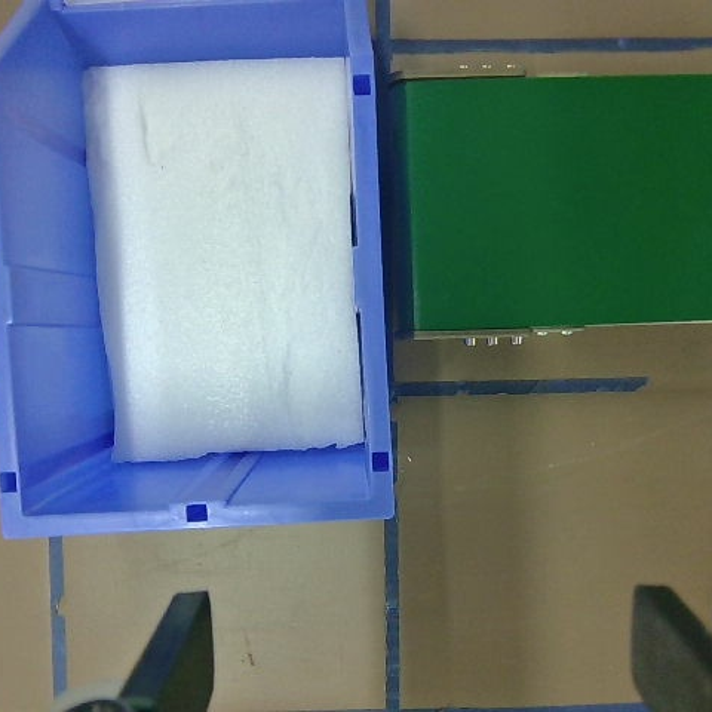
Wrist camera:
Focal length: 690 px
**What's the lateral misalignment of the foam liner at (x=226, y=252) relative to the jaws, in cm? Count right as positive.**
-10.5

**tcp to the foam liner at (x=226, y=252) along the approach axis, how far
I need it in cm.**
30.2

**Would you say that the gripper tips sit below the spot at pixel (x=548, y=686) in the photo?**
no

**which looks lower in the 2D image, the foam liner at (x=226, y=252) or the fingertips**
the fingertips

